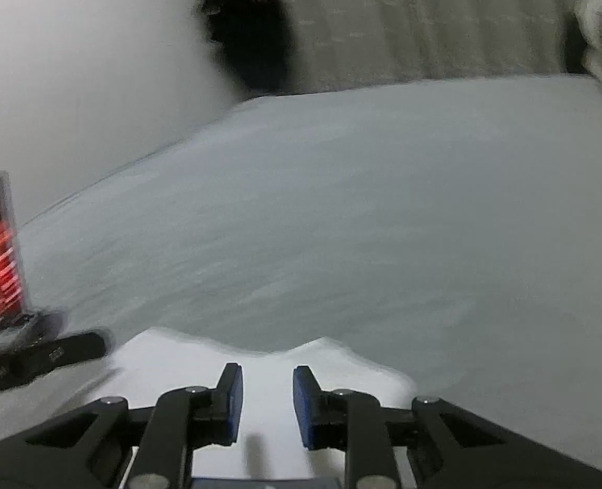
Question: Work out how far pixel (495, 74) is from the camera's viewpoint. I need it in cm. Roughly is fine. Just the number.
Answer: 182

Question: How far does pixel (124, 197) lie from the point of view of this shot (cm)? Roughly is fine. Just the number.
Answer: 88

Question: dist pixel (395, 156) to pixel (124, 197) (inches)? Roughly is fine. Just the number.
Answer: 25

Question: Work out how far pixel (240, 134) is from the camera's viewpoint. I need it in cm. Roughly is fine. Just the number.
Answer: 115

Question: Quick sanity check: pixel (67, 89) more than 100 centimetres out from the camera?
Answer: yes

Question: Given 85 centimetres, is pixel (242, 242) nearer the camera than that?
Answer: yes

